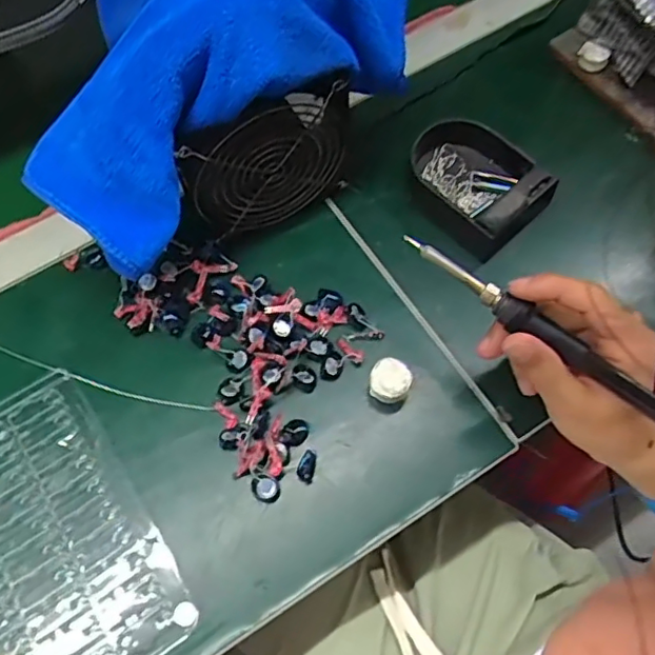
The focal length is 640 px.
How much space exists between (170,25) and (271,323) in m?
0.197

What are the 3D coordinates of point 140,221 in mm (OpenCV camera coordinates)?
(-111, -63, 378)

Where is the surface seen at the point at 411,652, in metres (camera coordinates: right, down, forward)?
(0.063, 0.246, 0.483)

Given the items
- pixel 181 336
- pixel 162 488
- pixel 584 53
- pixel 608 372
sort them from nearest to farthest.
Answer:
pixel 608 372
pixel 162 488
pixel 181 336
pixel 584 53

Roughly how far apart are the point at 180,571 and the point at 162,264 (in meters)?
0.217

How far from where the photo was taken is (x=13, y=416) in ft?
1.417

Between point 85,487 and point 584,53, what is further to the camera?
point 584,53

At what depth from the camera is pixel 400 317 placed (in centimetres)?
45.3

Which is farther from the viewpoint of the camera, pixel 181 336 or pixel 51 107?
pixel 51 107

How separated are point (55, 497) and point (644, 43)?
1.765ft

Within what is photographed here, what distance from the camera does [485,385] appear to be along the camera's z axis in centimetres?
43.6

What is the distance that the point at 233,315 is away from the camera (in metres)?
0.456

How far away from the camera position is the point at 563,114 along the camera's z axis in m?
0.538

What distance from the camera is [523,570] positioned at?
53.0 centimetres

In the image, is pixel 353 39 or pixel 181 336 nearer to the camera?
pixel 353 39

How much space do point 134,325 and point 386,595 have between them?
0.933 feet

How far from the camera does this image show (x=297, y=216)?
49.0 cm

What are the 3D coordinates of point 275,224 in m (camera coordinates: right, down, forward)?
(-0.039, -0.077, 0.482)

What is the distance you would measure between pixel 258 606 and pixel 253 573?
19mm

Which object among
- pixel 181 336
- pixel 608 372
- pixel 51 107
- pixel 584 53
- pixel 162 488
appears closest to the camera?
pixel 608 372

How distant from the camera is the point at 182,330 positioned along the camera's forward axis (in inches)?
18.18

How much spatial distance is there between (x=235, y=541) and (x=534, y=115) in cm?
41.3

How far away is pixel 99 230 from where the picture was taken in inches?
14.72
